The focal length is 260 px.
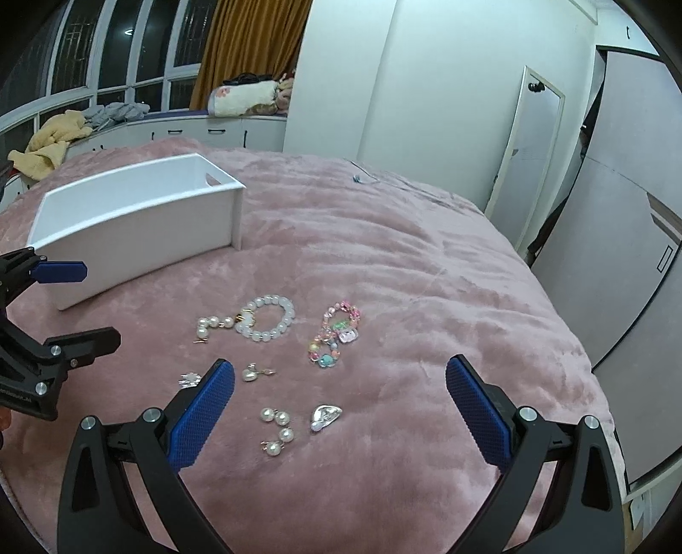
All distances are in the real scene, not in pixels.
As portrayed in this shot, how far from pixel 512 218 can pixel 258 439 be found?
1788 millimetres

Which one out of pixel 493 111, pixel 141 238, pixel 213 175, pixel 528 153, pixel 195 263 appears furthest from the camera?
pixel 528 153

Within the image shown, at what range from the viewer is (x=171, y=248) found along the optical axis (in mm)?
279

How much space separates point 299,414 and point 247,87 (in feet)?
5.735

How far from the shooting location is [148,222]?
9.03 inches

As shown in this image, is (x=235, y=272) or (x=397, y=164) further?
(x=397, y=164)

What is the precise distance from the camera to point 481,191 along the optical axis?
1.341 m

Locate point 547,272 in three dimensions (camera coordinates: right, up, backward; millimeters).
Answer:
(1375, 75, -1344)

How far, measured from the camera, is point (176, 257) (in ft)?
0.958

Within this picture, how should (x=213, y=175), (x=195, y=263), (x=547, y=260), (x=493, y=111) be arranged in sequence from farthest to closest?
(x=547, y=260) → (x=493, y=111) → (x=213, y=175) → (x=195, y=263)

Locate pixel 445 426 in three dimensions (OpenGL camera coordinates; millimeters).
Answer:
(91, -124, -192)

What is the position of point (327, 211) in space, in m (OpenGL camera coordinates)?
(-0.026, 0.134, -0.472)

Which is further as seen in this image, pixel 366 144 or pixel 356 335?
pixel 366 144

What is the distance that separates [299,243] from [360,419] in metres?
0.263

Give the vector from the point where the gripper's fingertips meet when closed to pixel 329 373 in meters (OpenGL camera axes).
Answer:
(-0.012, -0.045, -0.099)

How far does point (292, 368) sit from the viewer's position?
229 millimetres

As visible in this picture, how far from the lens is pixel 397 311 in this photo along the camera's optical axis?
297 mm

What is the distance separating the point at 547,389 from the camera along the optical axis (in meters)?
0.203

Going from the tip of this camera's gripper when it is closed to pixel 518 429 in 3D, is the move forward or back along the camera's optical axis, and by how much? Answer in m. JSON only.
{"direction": "back", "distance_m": 0.071}

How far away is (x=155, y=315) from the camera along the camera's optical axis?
0.750 ft

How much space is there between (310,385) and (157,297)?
0.652 feet

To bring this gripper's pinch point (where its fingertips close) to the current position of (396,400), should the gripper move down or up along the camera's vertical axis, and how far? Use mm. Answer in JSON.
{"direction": "down", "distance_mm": 66}

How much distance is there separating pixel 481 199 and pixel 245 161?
4.417 ft

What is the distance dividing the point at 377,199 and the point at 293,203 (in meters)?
0.183

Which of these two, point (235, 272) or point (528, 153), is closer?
point (235, 272)

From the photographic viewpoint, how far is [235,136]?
1.402 m

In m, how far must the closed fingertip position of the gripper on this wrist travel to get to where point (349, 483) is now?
0.114
